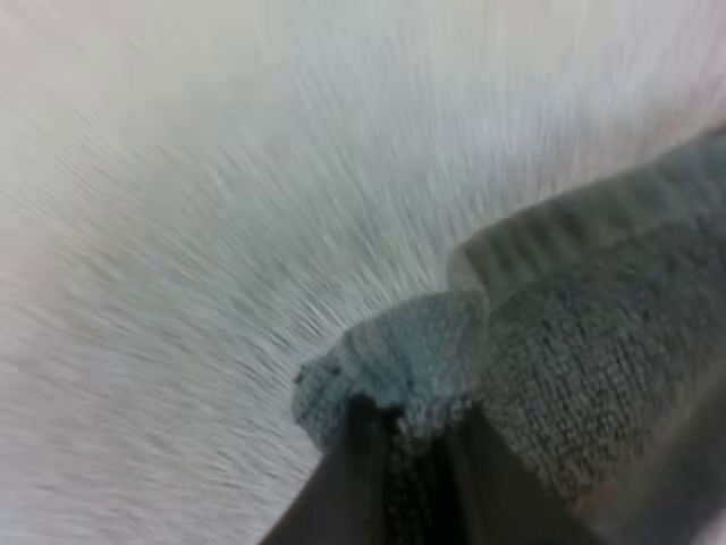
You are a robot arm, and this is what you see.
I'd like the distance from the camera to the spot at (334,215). The spot at (334,215) is at a depth of 9.1 inches.
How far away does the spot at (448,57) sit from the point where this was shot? The z-distance from the camera to the spot at (448,57) is 9.1 inches.
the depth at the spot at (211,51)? The camera's distance to the spot at (211,51) comes out to 9.0 inches.
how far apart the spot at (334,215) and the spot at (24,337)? The vector from the spot at (334,215) to the spot at (24,337) has a length of 4.4 inches.
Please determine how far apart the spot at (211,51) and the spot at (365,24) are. The segment joining the spot at (211,51) and the spot at (365,24) has a length of 2.0 inches.
